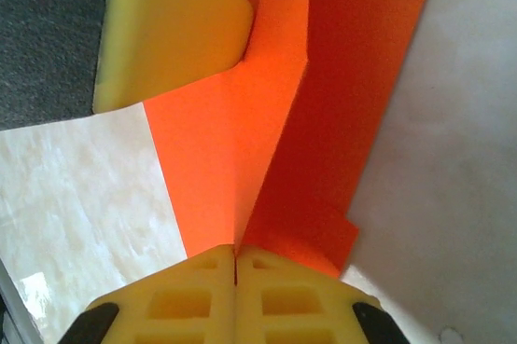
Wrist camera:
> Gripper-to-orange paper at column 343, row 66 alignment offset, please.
2.8 cm to the right, 4.6 cm up
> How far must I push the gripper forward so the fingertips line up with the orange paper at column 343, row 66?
2.1 cm
